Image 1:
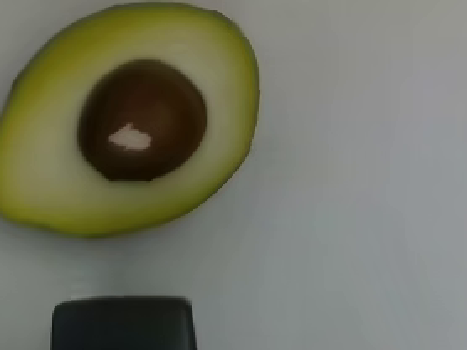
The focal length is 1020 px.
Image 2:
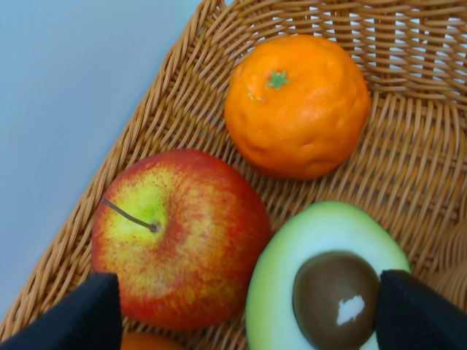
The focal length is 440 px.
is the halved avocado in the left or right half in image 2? right
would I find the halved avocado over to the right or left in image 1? left
